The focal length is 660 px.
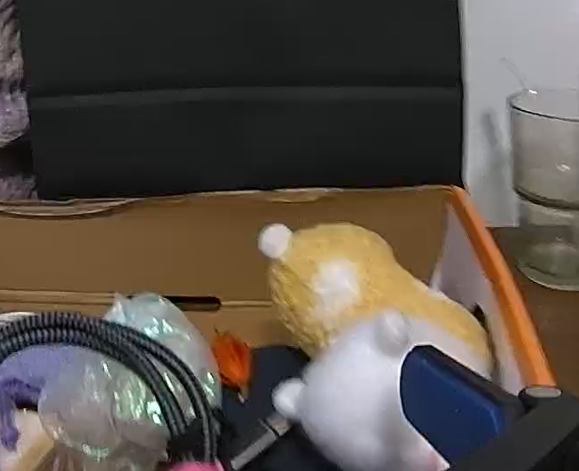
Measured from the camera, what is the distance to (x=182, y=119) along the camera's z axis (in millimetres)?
369

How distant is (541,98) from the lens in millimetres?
420

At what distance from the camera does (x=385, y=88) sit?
0.343 metres

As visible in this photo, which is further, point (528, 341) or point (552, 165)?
point (552, 165)

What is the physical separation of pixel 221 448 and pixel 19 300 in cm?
24.5

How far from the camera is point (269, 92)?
357mm

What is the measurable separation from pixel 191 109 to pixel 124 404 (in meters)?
0.199

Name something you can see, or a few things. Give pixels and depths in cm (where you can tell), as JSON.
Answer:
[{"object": "coiled braided cable", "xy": [90, 352]}, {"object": "white plush toy", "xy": [356, 405], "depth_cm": 18.9}, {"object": "yellow plush toy", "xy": [365, 281], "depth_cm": 25.8}, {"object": "crumpled clear plastic bag", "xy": [108, 414]}, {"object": "glass cup", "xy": [565, 175]}]

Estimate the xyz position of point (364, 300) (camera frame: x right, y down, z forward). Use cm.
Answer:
(2.9, 2.5, 25.2)

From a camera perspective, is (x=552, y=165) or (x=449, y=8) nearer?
(x=449, y=8)

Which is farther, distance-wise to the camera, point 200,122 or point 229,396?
point 200,122

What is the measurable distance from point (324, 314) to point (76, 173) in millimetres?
203

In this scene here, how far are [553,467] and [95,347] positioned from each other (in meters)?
0.165

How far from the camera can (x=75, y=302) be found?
1.291 feet

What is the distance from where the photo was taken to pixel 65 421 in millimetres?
217

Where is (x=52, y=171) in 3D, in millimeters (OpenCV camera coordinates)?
(-144, -38, 383)

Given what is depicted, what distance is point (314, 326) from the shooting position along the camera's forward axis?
260mm

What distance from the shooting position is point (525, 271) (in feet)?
1.333
